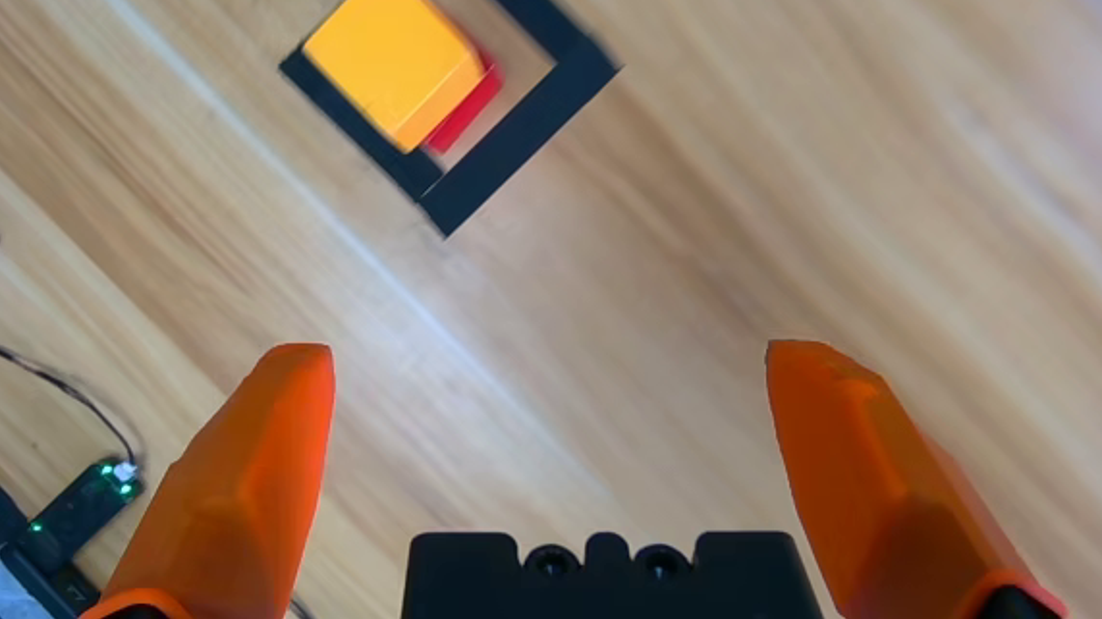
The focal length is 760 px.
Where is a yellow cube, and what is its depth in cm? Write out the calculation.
Position in the image: (386, 49)
Endpoints: (353, 101), (441, 12)
Size in pixels = sqrt((441 - 353)^2 + (101 - 12)^2) = 125 px
Actual size ≈ 4.0 cm
Depth = focal length * actual size / size in pixels = 760 * 4.0 / 125 = 24.3 cm
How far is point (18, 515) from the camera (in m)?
0.345
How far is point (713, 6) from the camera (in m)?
0.309
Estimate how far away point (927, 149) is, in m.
0.312
